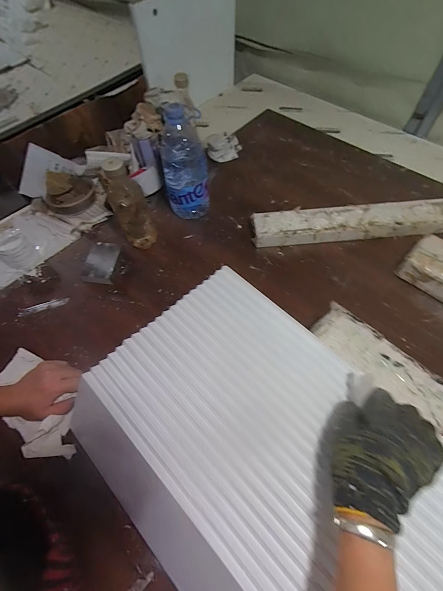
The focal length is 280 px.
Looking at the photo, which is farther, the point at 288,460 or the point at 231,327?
the point at 231,327

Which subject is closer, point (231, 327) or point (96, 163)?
point (231, 327)

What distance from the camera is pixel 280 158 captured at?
3.031 feet

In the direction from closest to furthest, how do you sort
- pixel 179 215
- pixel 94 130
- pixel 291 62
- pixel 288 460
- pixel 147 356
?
pixel 288 460 → pixel 147 356 → pixel 179 215 → pixel 94 130 → pixel 291 62

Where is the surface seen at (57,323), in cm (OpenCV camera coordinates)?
(-37.3, 6.3, 64.2)

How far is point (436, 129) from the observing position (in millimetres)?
921

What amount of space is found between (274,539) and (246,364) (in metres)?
0.211

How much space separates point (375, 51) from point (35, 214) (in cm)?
146.6

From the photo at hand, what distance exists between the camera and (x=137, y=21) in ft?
3.452

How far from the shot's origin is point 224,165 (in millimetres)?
920

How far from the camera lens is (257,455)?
0.373 m

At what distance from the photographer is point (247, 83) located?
124.2cm

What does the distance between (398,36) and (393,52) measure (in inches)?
1.90

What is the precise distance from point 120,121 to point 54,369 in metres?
0.919

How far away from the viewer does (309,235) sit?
2.244ft

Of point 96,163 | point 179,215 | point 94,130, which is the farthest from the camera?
point 94,130

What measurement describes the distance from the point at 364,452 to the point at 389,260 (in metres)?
0.517

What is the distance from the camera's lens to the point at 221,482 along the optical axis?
1.185 ft

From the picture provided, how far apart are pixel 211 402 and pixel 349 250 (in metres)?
0.507

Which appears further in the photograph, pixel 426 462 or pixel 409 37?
pixel 409 37

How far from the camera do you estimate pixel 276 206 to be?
0.792 meters

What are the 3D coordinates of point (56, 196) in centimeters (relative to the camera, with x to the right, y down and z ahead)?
(-50.9, -30.5, 87.6)

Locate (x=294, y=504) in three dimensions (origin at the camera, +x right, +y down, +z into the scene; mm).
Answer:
(88, 252, 335)
